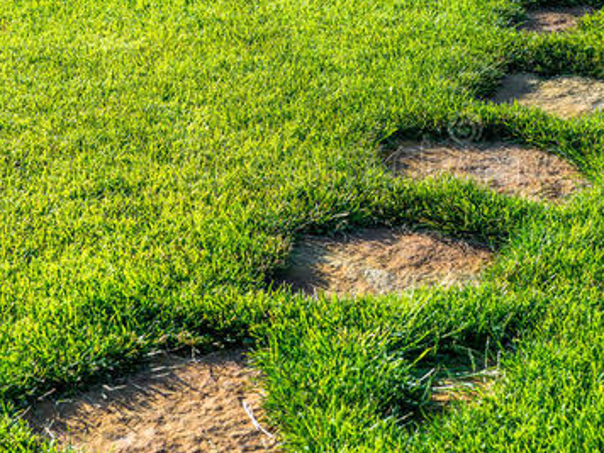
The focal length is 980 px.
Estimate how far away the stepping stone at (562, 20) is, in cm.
519.5
